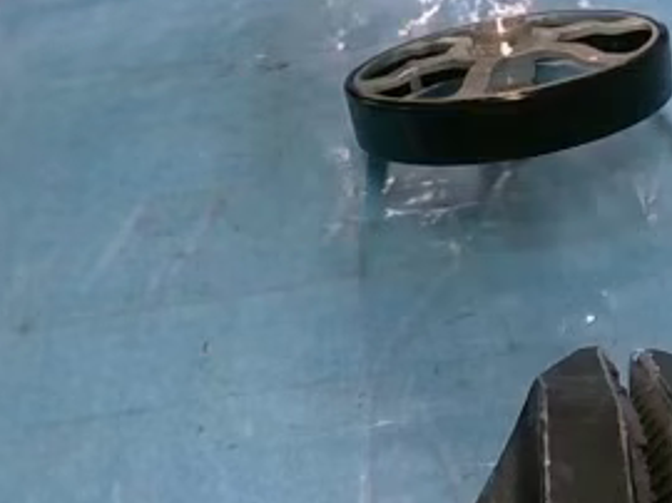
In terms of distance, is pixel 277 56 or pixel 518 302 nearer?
pixel 518 302

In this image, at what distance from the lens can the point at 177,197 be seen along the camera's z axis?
0.893 ft

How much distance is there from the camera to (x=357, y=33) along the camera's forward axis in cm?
32.3

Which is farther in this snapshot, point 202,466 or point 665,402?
point 202,466

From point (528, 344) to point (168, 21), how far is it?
199mm

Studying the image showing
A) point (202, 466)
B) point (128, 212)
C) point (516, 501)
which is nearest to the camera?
point (516, 501)

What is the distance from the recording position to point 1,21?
37.3 centimetres

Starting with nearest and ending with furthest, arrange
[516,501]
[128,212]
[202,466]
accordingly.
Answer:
[516,501]
[202,466]
[128,212]

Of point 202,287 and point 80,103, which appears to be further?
point 80,103

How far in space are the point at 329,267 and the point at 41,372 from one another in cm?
6.8

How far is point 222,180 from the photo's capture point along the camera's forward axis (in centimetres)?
27.5

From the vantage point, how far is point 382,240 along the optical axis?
0.244 m

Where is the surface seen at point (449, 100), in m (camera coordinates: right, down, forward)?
(0.025, -0.033, 0.217)

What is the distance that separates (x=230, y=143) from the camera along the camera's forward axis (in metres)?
0.288

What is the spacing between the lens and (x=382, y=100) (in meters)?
0.229

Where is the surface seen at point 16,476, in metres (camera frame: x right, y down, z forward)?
(-0.063, 0.046, 0.210)

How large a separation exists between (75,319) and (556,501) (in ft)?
0.625

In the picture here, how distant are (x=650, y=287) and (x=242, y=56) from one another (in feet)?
0.539

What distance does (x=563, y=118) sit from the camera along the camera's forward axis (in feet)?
0.694

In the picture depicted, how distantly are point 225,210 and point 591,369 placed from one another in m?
0.185

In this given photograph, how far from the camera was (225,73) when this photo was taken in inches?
12.53

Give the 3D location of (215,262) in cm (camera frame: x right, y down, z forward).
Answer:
(-2.8, 0.3, 25.0)

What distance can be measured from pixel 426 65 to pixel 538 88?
0.136ft
